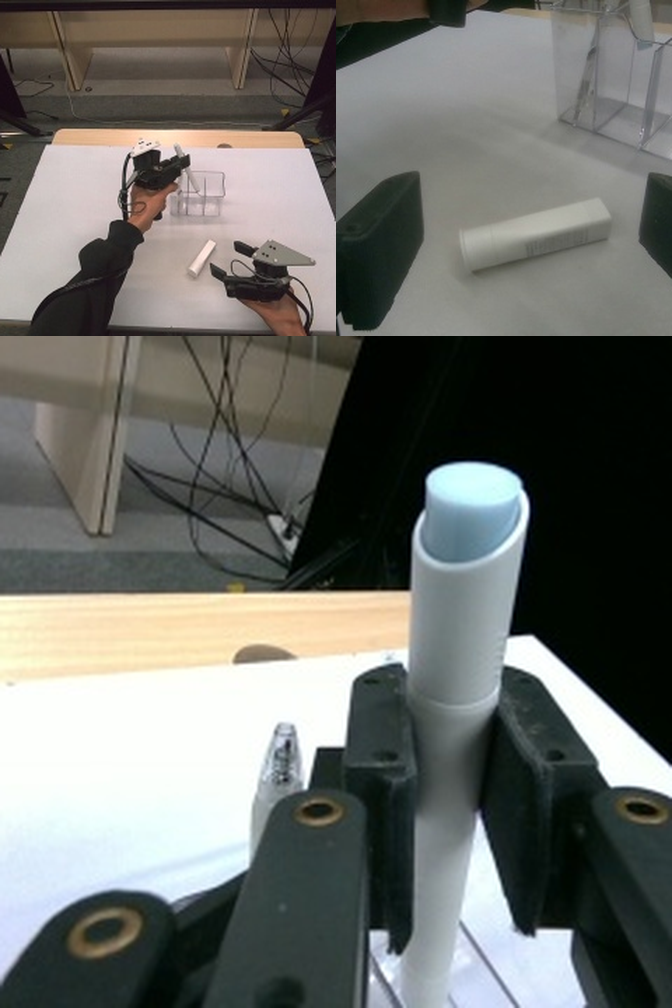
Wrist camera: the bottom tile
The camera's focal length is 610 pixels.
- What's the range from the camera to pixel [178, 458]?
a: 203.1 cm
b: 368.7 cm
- a
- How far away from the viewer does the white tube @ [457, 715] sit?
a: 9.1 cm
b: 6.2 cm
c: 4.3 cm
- a
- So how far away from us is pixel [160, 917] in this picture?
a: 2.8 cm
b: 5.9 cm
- b
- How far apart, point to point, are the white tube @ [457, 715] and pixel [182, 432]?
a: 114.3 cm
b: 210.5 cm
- b
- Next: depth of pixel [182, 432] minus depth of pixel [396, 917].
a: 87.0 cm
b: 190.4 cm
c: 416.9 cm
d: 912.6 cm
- b
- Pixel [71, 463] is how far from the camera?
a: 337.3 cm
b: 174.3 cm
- b
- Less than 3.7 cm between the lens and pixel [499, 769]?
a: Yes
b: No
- b
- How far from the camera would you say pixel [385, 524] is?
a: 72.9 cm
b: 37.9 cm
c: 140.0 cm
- c
